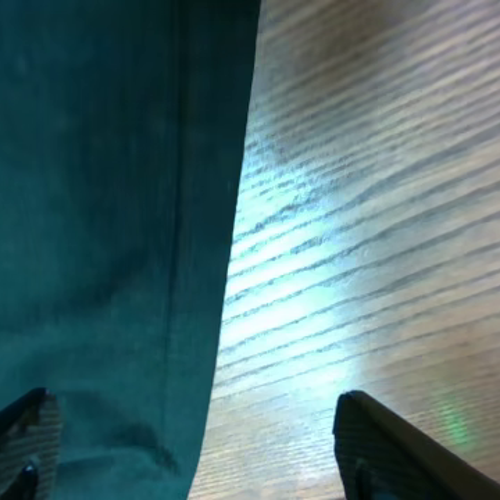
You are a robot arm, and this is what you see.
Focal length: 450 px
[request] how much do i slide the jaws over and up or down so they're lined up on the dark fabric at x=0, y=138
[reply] 5.3 centimeters left and 4.8 centimeters up
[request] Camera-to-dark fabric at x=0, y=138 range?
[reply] 12.1 centimeters
